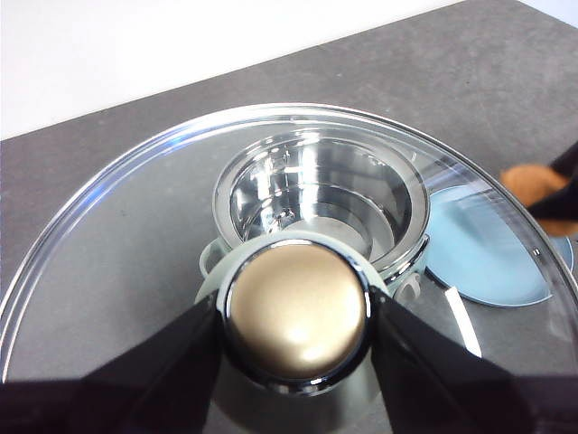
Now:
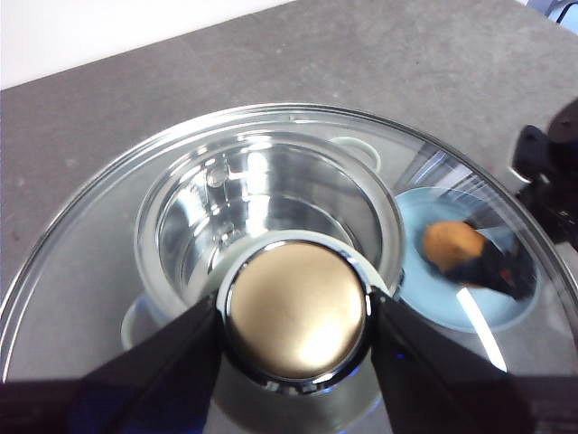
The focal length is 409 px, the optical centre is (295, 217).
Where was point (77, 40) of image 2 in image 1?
[175, 67]
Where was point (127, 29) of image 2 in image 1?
[215, 58]
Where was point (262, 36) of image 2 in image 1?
[325, 63]
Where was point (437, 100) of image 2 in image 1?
[484, 114]
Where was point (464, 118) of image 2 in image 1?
[510, 130]
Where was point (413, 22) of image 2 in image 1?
[466, 48]
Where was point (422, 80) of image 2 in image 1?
[471, 97]
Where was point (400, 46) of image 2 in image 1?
[452, 69]
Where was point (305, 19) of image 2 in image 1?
[365, 48]
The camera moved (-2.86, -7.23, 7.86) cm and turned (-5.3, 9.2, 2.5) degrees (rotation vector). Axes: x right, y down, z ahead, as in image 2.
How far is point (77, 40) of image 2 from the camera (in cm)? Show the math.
Same point in image 1: (175, 67)
Lens distortion: small
Without the rotation = (175, 67) rotated by (5.3, -9.2, -2.5) degrees = (84, 18)
Shift in y = 18 - 40 = -22 px
Pixels from centre = 18 - 217 = -199 px
Depth = (focal length · move down - pixels from centre · move ahead) / shift = (409 · (-7.23) - (-199) · 7.86) / (-22) = (-2957.07 - (-1564.14)) / (-22) = -1392.93 / (-22) = 63.3 cm
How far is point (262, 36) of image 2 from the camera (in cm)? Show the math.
Same point in image 1: (325, 63)
Lens distortion: small
Without the rotation = (325, 63) rotated by (5.3, -9.2, -2.5) degrees = (251, 18)
Shift in y = 18 - 36 = -18 px
Pixels from centre = 18 - 217 = -199 px
Depth = (focal length · move down - pixels from centre · move ahead) / shift = (409 · (-7.23) - (-199) · 7.86) / (-18) = (-2957.07 - (-1564.14)) / (-18) = -1392.93 / (-18) = 77.4 cm
